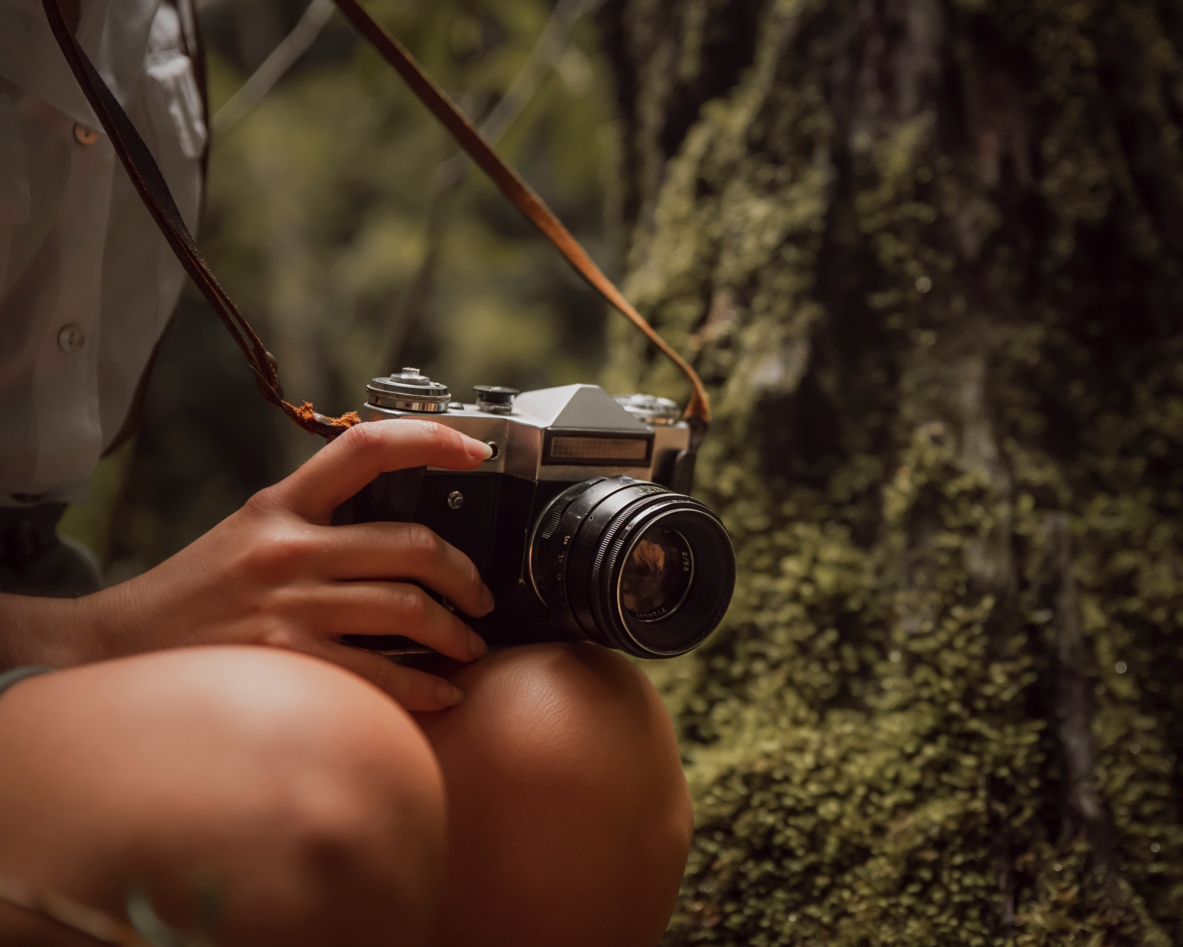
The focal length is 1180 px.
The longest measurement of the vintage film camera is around 144 millimeters.
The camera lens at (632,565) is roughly 57 millimeters across.
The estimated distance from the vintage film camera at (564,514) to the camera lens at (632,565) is 29 millimeters.
